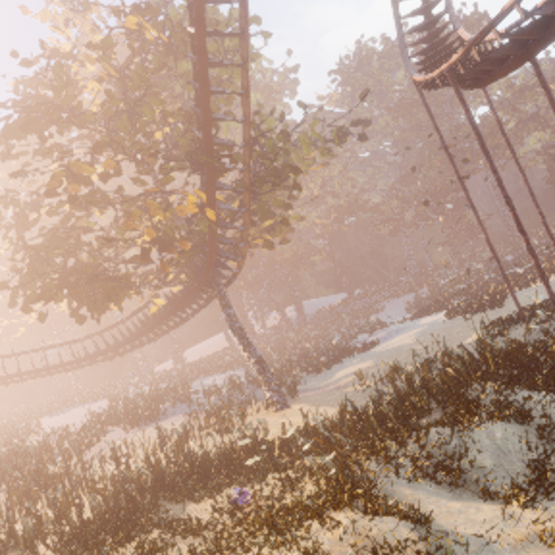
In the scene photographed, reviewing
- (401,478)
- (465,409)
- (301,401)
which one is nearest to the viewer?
(401,478)

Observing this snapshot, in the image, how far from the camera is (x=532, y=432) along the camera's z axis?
1505 centimetres

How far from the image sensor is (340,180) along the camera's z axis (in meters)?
82.0

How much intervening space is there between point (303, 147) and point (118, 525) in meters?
18.3

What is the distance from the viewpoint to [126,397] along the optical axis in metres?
40.2

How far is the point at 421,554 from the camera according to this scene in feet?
32.4

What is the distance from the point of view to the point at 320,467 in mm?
16145

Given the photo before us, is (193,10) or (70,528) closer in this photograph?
(70,528)

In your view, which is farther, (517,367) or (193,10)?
(193,10)

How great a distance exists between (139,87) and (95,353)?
2077 cm

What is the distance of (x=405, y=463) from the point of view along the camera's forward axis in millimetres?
13971

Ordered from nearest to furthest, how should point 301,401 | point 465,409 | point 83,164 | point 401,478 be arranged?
point 401,478
point 465,409
point 83,164
point 301,401

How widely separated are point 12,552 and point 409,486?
10.8 meters

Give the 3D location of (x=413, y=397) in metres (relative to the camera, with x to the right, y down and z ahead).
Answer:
(4.13, 3.81, 19.05)

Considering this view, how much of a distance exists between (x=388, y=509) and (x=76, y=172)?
16.6 m

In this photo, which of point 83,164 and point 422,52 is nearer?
point 83,164

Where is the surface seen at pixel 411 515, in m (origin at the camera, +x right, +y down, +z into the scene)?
(2.49, 4.51, 11.36)

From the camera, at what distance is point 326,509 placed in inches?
484

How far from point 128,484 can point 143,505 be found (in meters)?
0.79

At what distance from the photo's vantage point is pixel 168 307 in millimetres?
33361

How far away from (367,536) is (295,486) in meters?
6.19

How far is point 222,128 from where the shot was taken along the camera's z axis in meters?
30.3

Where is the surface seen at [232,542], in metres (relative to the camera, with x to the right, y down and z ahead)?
(-0.97, 5.58, 12.37)
